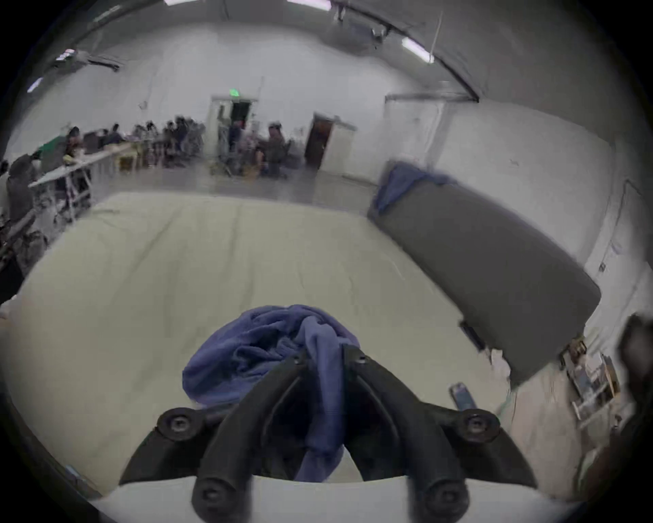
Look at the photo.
<question>What depth would a depth sensor at the camera report for the spot at (307, 211)?</question>
<answer>Approx. 1.22 meters.</answer>
<question>Work out whether the spot at (456, 124) or the spot at (362, 307) is the more distant one.</question>
<answer>The spot at (456, 124).</answer>
<question>Is the gap between the camera and the spot at (227, 194) smaller than 1 meter? Return a boolean.</question>
<answer>False</answer>
